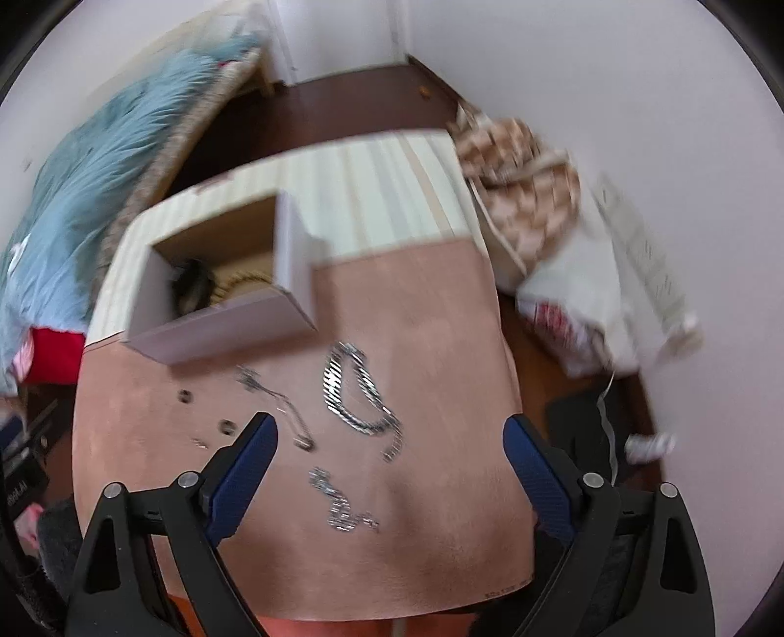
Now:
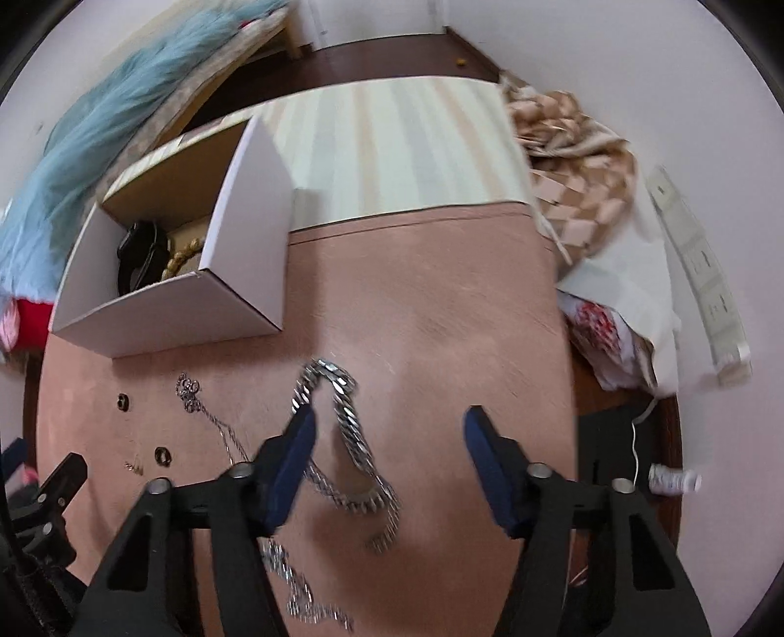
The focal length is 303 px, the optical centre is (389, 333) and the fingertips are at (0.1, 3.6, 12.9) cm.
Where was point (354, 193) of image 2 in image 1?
[350, 235]
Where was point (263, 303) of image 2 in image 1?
[308, 312]
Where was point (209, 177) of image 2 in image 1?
[246, 229]
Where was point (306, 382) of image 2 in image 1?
[335, 357]
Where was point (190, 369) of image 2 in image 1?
[247, 363]
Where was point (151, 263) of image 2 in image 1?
[202, 291]
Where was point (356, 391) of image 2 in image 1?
[367, 360]
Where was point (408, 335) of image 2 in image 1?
[396, 324]
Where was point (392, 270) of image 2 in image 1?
[380, 285]
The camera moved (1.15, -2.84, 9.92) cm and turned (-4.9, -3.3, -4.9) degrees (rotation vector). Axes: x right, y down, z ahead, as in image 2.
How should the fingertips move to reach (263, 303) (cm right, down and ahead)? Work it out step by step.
Same point in image 1: (308, 312)
Lens distortion: small
Without the rotation = (308, 312) rotated by (4.9, 3.3, 4.9) degrees = (329, 280)
Disparity in x = 329 - 263 = 66 px
Pixels from centre = 329 - 389 = -60 px
Depth = (focal length · move right - pixels from centre · move ahead) / disparity = (303 · 1.15 - (-60) · 9.92) / 66 = (348.45 - (-595.2)) / 66 = 943.65 / 66 = 14.3 cm
Right of the camera ≈ -6.4 cm
Down from the camera ≈ -1.5 cm
From the fingertips = (right, down, depth) - fingertips = (-6.4, -1.5, 14.3) - (0.1, 3.6, 12.9) = (-6.5, -5.1, 1.4) cm
Is that point where the fingertips would close? no
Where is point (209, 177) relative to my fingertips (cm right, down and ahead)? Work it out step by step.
Same point in image 1: (246, 229)
Lens distortion: too large to triangulate
Estimated depth ≈ 16.8 cm
Right of the camera ≈ -13.0 cm
Down from the camera ≈ -11.3 cm
From the fingertips = (right, down, depth) - fingertips = (-13.0, -11.3, 16.8) - (0.1, 3.6, 12.9) = (-13.1, -14.9, 3.9) cm
Is that point where the fingertips would close? no
